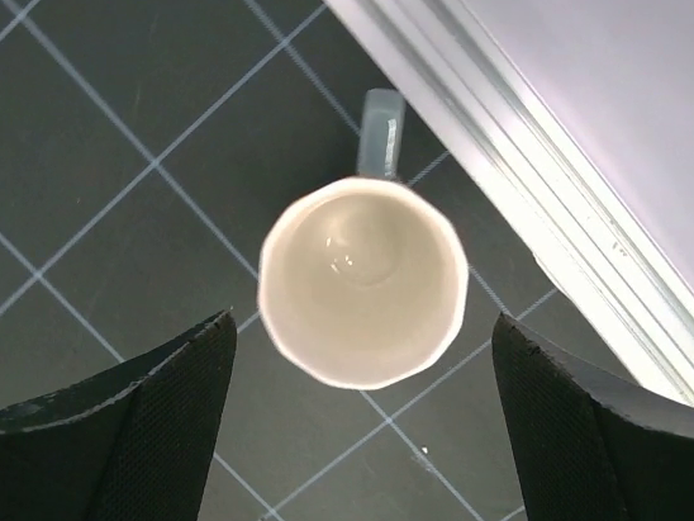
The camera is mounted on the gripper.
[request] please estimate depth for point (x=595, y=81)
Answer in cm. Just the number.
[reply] 28.4
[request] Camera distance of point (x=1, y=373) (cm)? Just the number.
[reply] 33.4
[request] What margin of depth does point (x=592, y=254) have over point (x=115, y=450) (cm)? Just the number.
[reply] 22.5
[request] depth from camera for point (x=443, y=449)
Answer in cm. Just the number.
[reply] 33.0
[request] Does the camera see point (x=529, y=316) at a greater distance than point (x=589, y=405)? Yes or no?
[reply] Yes.
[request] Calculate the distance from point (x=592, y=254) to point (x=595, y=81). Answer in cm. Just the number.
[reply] 10.4
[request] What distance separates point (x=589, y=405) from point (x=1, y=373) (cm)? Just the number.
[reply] 37.0
